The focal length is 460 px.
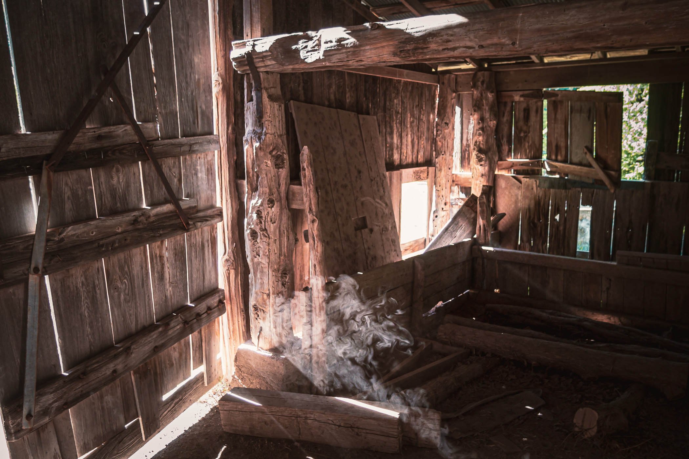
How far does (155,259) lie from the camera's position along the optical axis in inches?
172

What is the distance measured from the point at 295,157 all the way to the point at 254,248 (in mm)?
1326

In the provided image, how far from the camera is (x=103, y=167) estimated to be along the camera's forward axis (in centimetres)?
376

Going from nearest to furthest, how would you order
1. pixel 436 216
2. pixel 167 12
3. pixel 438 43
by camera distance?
pixel 438 43, pixel 167 12, pixel 436 216

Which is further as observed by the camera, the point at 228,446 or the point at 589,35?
the point at 228,446

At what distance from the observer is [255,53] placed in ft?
14.3

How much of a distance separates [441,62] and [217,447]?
641 centimetres

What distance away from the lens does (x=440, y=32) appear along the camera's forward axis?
3453 mm

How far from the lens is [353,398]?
408 centimetres

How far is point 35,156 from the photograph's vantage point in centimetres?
320

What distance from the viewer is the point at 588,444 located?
3.62m

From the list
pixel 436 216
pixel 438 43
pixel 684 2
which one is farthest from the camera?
pixel 436 216

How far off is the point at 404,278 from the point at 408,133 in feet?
10.4

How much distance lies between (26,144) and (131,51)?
1225mm

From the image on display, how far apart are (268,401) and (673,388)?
3.57 meters

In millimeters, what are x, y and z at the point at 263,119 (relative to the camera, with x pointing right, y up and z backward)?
(-806, 1093, -4527)

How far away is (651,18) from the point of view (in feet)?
9.36

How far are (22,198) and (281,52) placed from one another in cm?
241

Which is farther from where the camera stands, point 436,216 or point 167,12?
point 436,216

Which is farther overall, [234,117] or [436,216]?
[436,216]

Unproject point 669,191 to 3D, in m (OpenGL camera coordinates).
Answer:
(4.34, 0.51, -6.09)

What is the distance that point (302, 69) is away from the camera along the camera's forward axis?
4.26m

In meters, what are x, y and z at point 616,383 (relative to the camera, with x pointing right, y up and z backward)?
(2.61, -1.47, -4.37)
